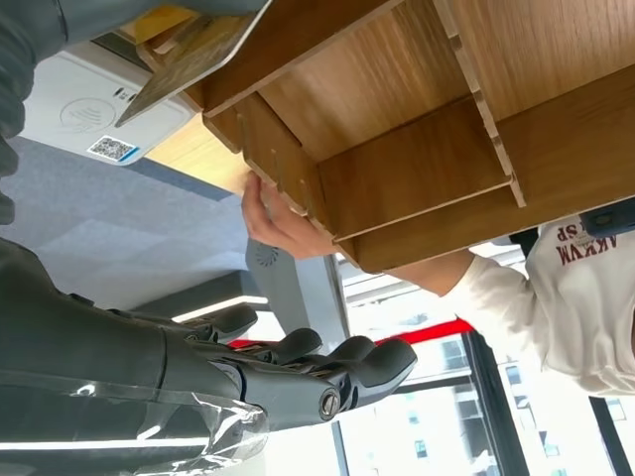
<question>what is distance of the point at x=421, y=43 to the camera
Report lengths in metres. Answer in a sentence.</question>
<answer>The point at x=421, y=43 is at a depth of 0.210 m.</answer>
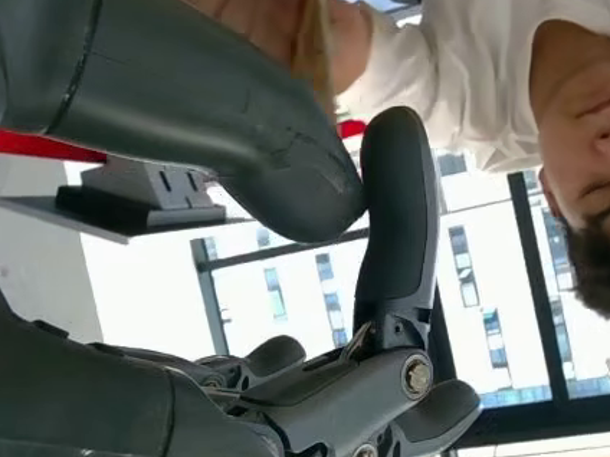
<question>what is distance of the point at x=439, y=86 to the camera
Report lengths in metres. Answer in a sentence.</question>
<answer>The point at x=439, y=86 is at a depth of 0.762 m.</answer>
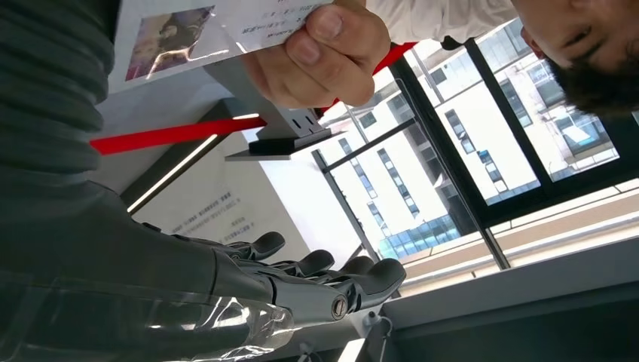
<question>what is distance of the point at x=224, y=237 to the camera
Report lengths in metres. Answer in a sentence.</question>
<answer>The point at x=224, y=237 is at a depth of 2.491 m.</answer>
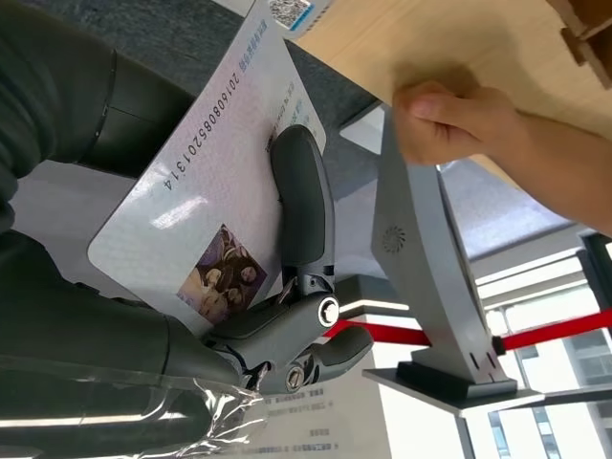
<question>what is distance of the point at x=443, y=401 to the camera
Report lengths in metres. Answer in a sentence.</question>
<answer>The point at x=443, y=401 is at a depth of 0.953 m.</answer>
